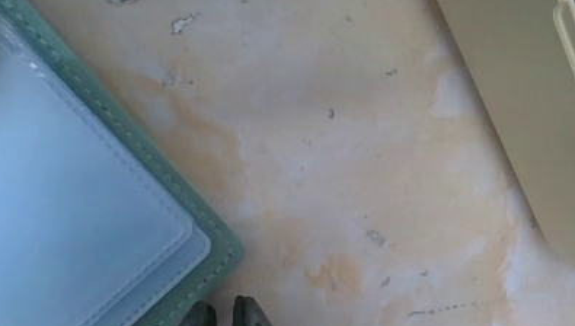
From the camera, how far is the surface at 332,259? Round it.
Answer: 6 inches or so.
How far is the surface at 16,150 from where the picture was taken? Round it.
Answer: 5 inches.
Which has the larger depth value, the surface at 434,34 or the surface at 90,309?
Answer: The surface at 434,34 is the farther one.
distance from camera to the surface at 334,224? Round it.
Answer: It's roughly 6 inches from the lens.
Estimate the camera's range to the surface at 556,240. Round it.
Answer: The surface at 556,240 sits about 7 inches away.
